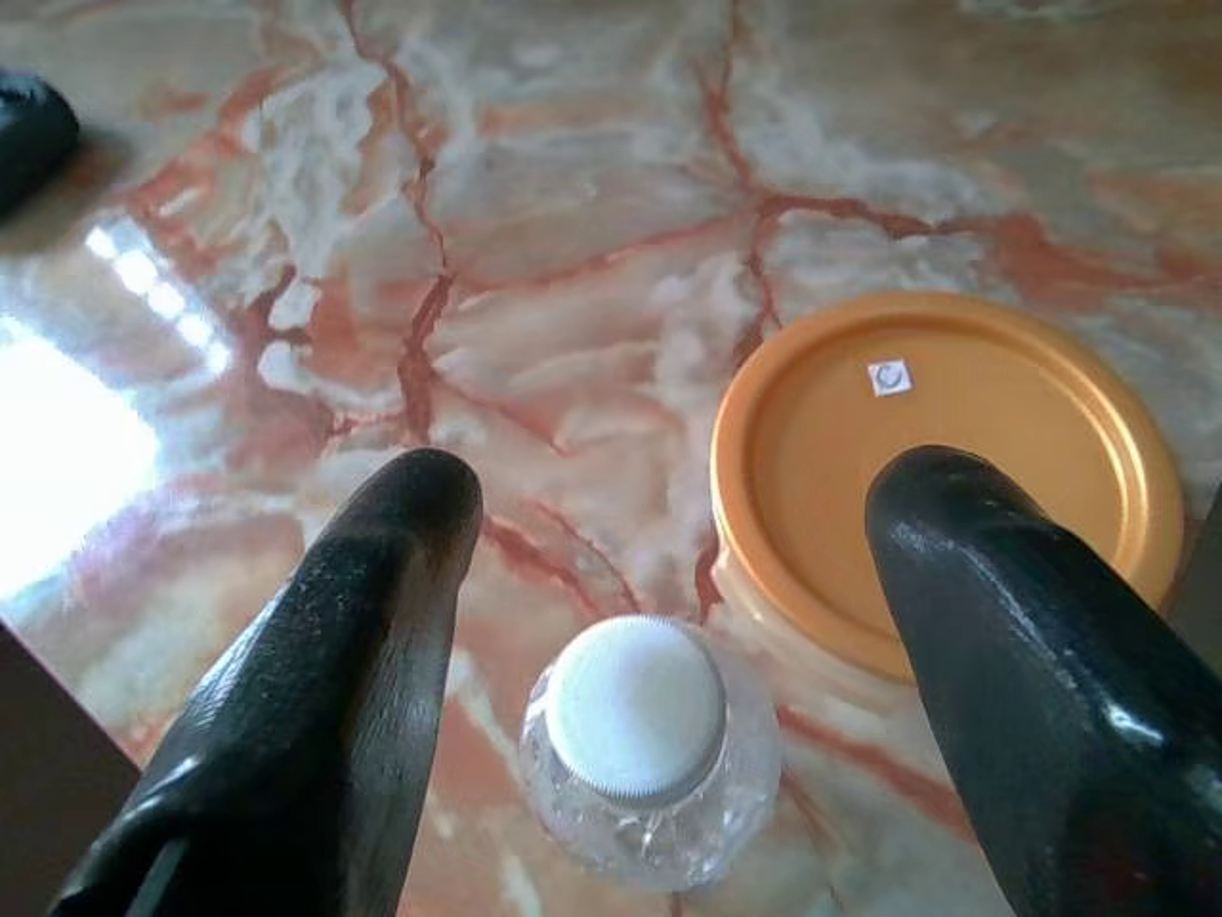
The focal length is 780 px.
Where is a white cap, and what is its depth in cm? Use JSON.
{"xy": [634, 711], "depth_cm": 12.3}
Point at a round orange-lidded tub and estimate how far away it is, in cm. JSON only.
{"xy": [884, 373], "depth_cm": 24.7}
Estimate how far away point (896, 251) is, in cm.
33.9
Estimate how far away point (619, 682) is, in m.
0.12
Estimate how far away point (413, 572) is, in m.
0.07
